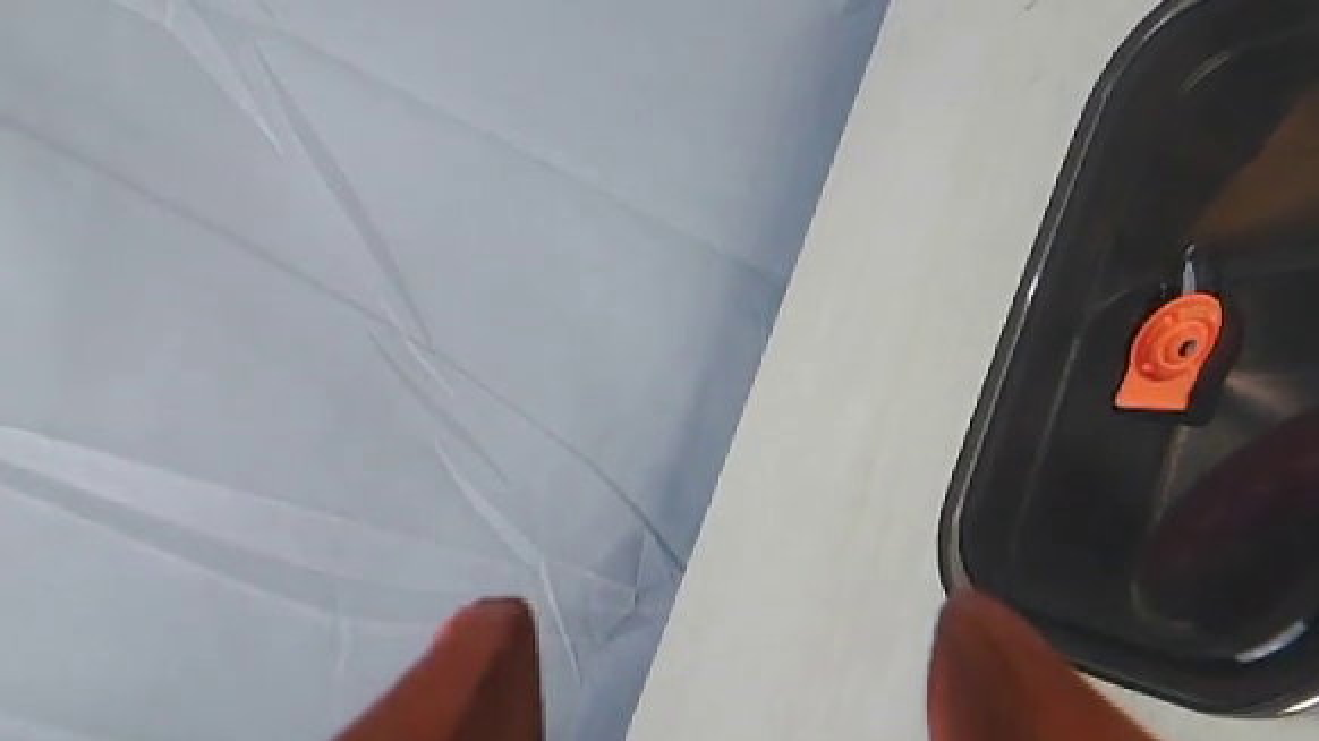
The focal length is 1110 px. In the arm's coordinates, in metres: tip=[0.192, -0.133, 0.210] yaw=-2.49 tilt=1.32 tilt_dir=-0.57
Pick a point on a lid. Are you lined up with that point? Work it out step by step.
Lid: pixel (1195, 481)
Going straight down, the gripper lands: below the picture
Error right in the picture ~ -0.045 m
Error up in the picture ~ 0.167 m
Picture right, in the arm's axes = (cos(yaw), sin(yaw)) = (cos(-2.49), sin(-2.49)) = (-0.795, -0.606)
Picture up, in the arm's axes = (-sin(yaw), cos(yaw)) = (0.606, -0.795)
Move = error right * picture right + error up * picture up = -0.045 * (-0.795, -0.606) + 0.167 * (0.606, -0.795) = (0.137, -0.105) m
New position = tip + move = (0.192, -0.133) + (0.137, -0.105) = (0.329, -0.238) m
Distance to move = sqrt(0.137**2 + (-0.105)**2) = 0.173 m
Lined up (within 0.02 m)? 0.173 >= 0.02, so no
